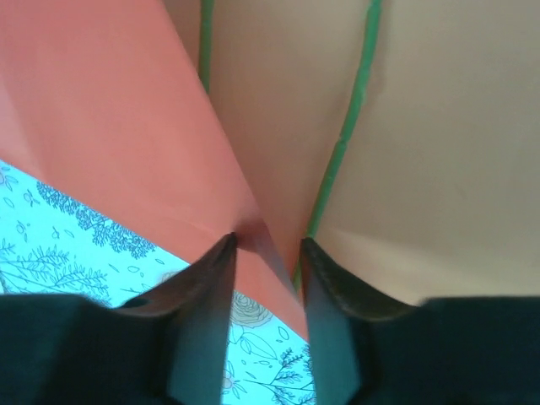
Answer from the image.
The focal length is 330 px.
The distance between the lens and the spot at pixel (x=213, y=337) is 3.6in.
Between the spot at pixel (x=294, y=320) and the spot at pixel (x=332, y=338), the object deeper in the scene is the spot at pixel (x=294, y=320).
In terms of distance to the camera, between the spot at pixel (x=364, y=61) and the spot at pixel (x=148, y=233) the larger belongs to the spot at pixel (x=148, y=233).
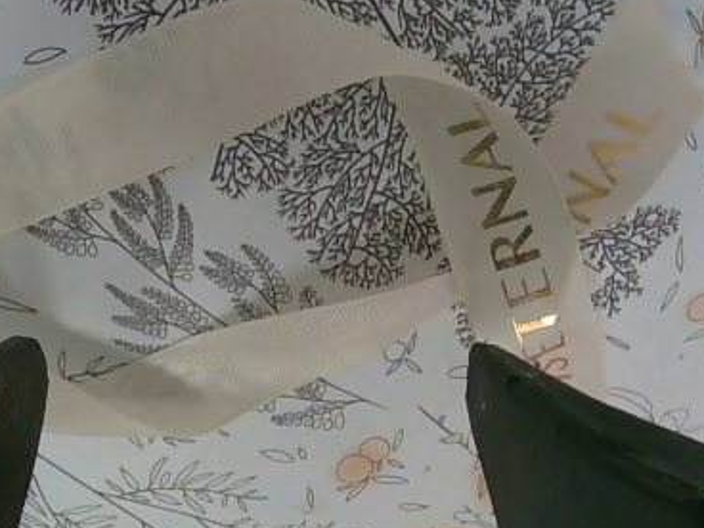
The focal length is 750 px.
The distance between the lens and the spot at pixel (x=515, y=0) is 6.0in.
Between the spot at pixel (x=352, y=452) and the spot at pixel (x=437, y=169), the object deeper in the scene is the spot at pixel (x=352, y=452).
In terms of distance to the camera, between the spot at pixel (x=571, y=425) and the spot at pixel (x=132, y=69) the larger belongs to the spot at pixel (x=132, y=69).
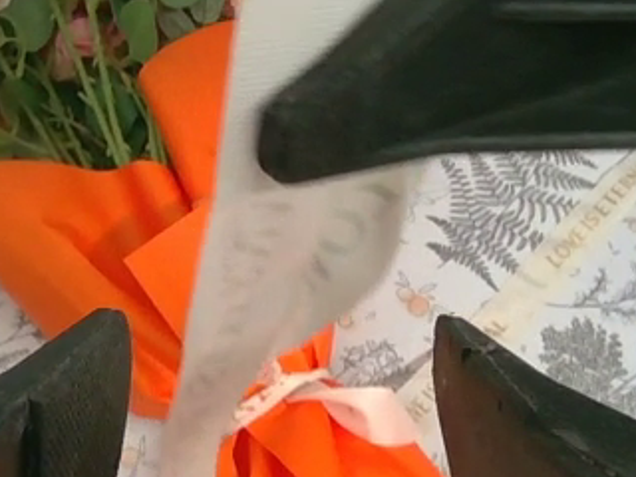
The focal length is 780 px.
The distance between the lens and the spot at pixel (x=563, y=110) is 4.8in.
Between the spot at pixel (x=605, y=203) and the spot at pixel (x=380, y=384), the object deeper in the scene is the spot at pixel (x=605, y=203).
In terms of distance to the camera, between the spot at pixel (x=315, y=281) and the spot at pixel (x=352, y=22) the larger belongs to the spot at pixel (x=315, y=281).
